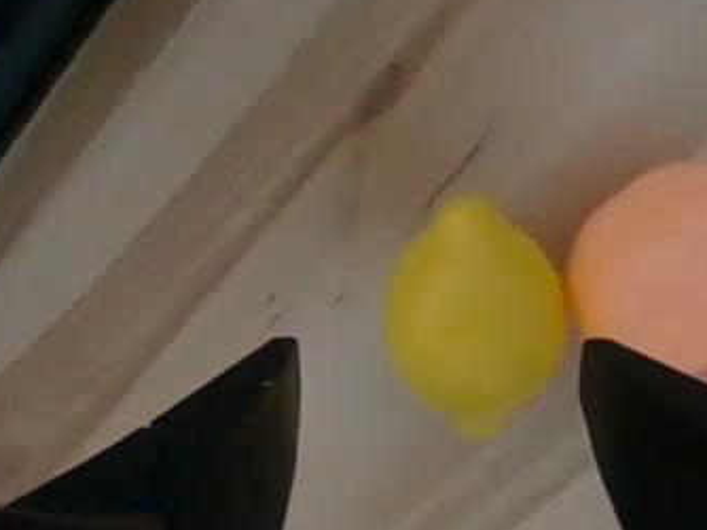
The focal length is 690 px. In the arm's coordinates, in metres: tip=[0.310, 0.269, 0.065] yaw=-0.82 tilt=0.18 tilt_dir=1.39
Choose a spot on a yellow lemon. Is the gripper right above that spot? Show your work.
Yellow lemon: at (477, 291)
Spot straight below the gripper: (449, 308)
Gap right in the picture: about 0.006 m
Gap up in the picture: about 0.004 m
Picture right, in the arm's axes = (cos(yaw), sin(yaw)) = (cos(-0.82), sin(-0.82)) = (0.682, -0.731)
Picture up, in the arm's axes = (-sin(yaw), cos(yaw)) = (0.731, 0.682)
Move = gap right * picture right + gap up * picture up = 0.006 * (0.682, -0.731) + 0.004 * (0.731, 0.682) = (0.007, -0.002) m
New position = tip + move = (0.310, 0.269) + (0.007, -0.002) = (0.317, 0.267) m
Length of the move = sqrt(0.007^2 + (-0.002)^2) = 0.007 m
Lined up (within 0.02 m)? 0.007 < 0.02, so yes
